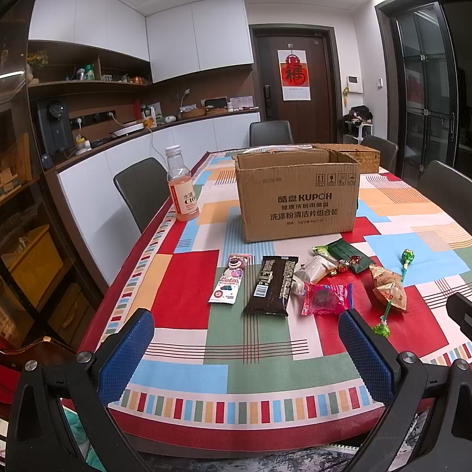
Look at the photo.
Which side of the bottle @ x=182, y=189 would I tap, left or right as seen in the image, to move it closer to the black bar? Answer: Left
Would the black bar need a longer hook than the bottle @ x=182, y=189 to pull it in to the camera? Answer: No
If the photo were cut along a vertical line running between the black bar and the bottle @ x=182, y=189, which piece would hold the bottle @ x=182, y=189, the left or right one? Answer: Left
